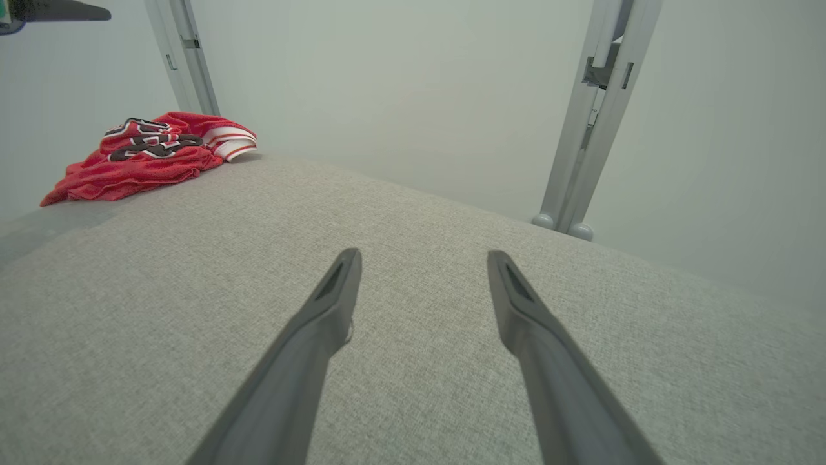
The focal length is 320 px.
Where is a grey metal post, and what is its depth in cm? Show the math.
Position in the image: (186, 59)
Endpoints: (163, 62), (202, 52)
Span in pixels = sqrt((202 - 163)^2 + (62 - 52)^2) = 40 px
Real span: about 11.0 cm
Depth = focal length * real span / span in pixels = 320 * 11.0 / 40 = 88.0 cm
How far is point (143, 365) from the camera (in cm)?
17.3
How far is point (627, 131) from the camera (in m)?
0.468
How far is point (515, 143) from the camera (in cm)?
56.1
